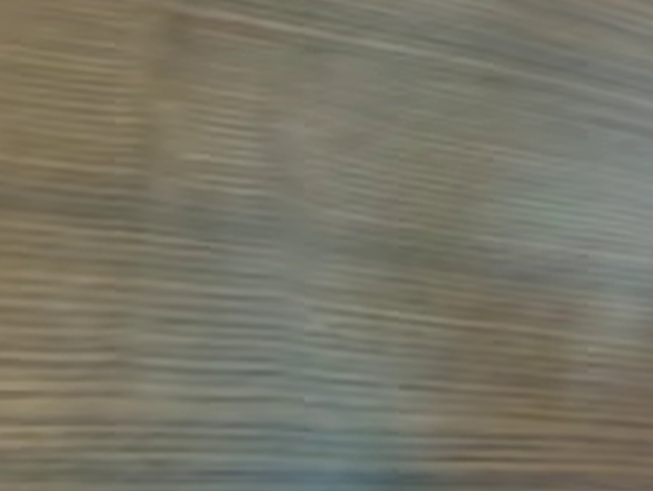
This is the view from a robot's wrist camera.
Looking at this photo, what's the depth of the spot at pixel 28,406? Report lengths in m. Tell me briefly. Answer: Close to 0.196 m.
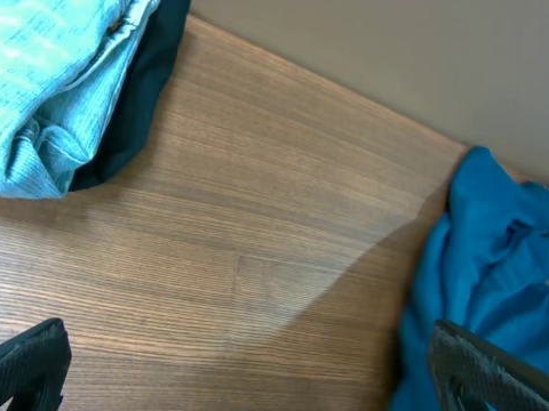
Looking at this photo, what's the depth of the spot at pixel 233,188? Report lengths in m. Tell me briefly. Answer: Close to 0.380 m.
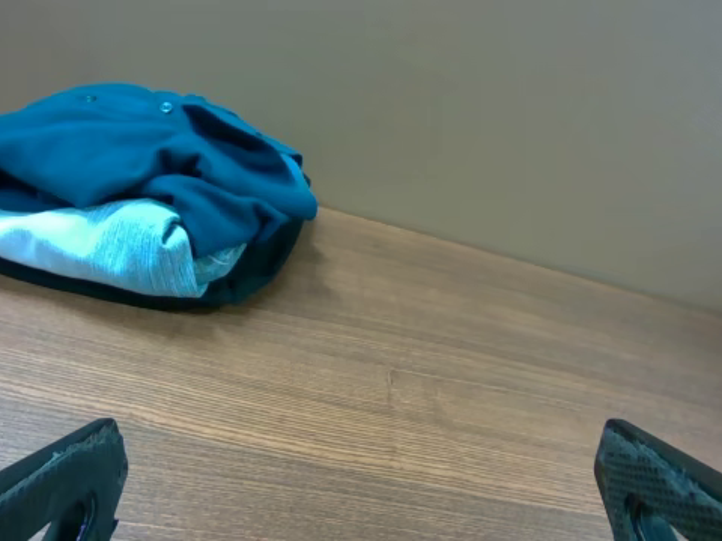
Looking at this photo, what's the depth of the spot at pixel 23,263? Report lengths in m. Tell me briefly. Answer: Close to 0.341 m.
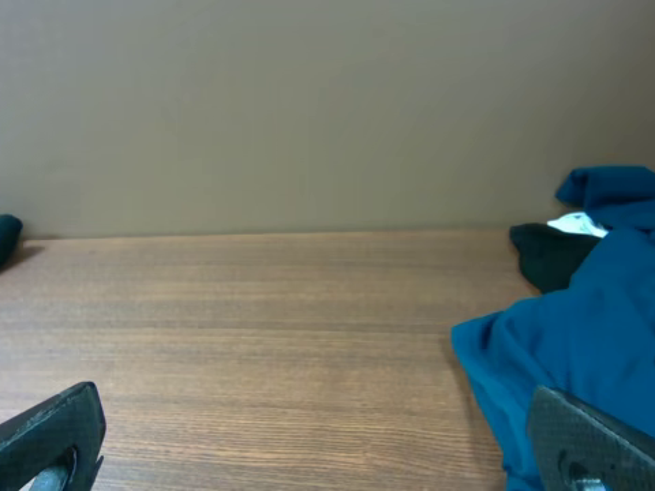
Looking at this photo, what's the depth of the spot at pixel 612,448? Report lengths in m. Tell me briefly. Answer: Close to 0.070 m.
